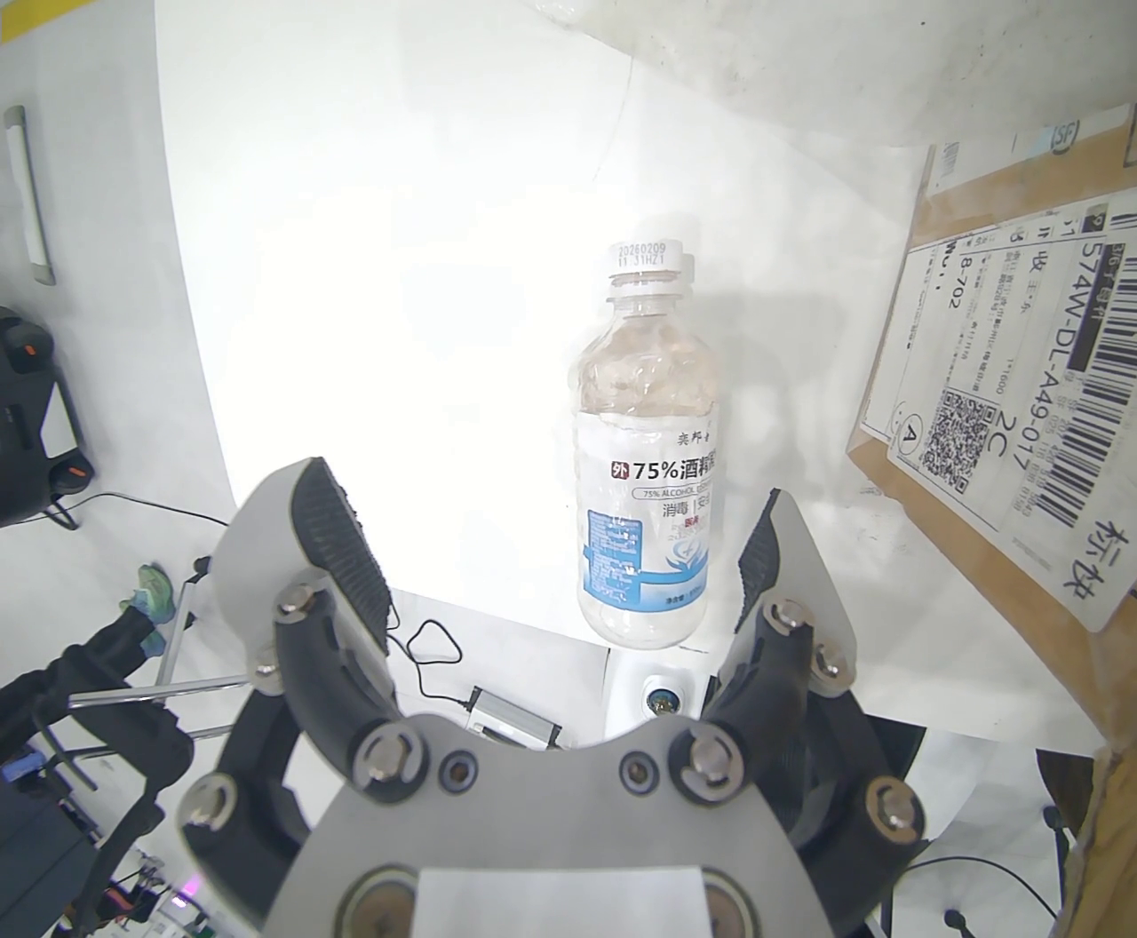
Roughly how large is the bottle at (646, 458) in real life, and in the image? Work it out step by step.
Real span ≈ 17.3 cm
Endpoints: (646, 242), (646, 649)
Apparent span = 649 - 242 = 407 px
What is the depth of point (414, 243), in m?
0.219
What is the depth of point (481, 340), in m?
0.230
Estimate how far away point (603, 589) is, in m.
0.195
